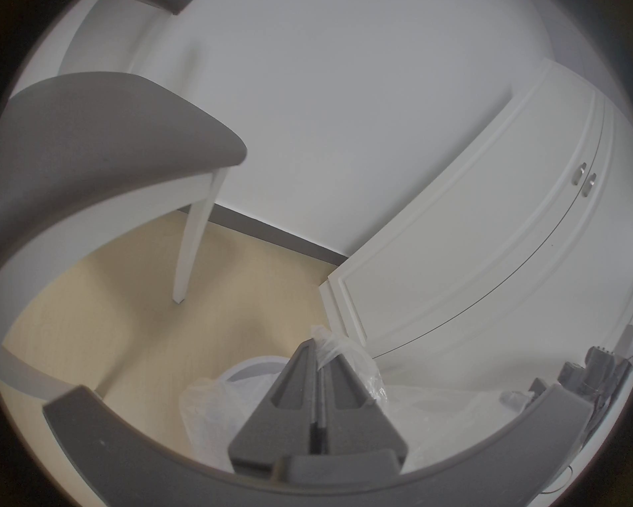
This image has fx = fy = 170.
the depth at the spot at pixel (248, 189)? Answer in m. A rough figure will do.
0.60 m

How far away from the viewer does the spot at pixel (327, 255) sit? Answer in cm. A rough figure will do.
100 cm

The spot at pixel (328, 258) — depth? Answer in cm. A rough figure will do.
102 cm

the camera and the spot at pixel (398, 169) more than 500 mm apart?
Yes

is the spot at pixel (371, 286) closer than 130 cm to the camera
Yes

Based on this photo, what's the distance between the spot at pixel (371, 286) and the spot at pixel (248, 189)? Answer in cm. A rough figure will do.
58 cm

